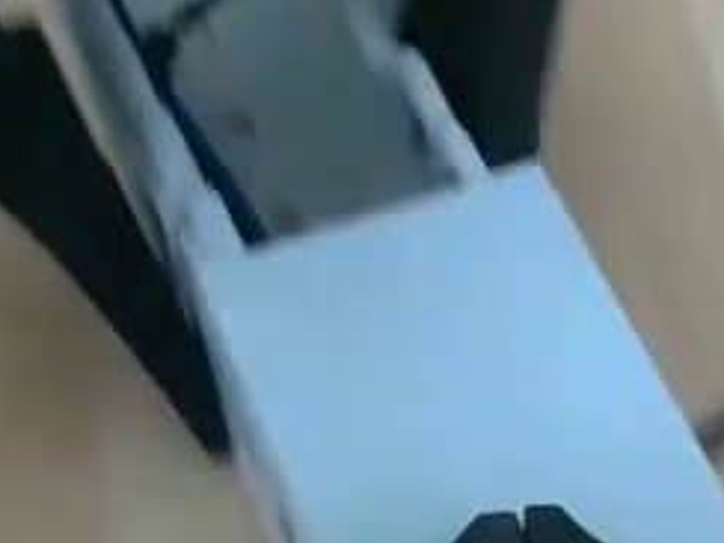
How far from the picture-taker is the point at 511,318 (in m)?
0.12

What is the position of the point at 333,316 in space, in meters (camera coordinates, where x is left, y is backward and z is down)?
(0.003, -0.126, 0.006)

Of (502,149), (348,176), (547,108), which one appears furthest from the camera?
(547,108)

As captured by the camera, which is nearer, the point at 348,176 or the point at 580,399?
the point at 580,399

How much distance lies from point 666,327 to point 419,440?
8.2 cm

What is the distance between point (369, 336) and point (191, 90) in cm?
5.1

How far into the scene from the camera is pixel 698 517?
111mm

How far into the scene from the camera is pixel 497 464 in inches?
4.49

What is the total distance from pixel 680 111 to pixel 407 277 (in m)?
0.10

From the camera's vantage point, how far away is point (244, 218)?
5.53 inches

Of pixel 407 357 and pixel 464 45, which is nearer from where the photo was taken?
pixel 407 357

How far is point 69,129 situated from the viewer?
14.2 cm

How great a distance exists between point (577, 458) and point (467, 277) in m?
0.03

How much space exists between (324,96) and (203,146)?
0.02 metres

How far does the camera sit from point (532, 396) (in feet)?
0.39

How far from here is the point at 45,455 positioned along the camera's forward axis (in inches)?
6.15

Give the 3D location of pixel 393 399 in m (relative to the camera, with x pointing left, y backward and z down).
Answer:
(-0.004, -0.119, 0.016)

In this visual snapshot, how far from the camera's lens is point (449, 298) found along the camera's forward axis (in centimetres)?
12.7

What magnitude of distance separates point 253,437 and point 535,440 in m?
0.04

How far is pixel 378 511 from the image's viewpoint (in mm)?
111

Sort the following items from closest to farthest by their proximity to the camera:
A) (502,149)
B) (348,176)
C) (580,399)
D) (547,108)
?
(580,399), (348,176), (502,149), (547,108)

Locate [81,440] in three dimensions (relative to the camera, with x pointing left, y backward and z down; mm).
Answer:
(45, -158, 28)
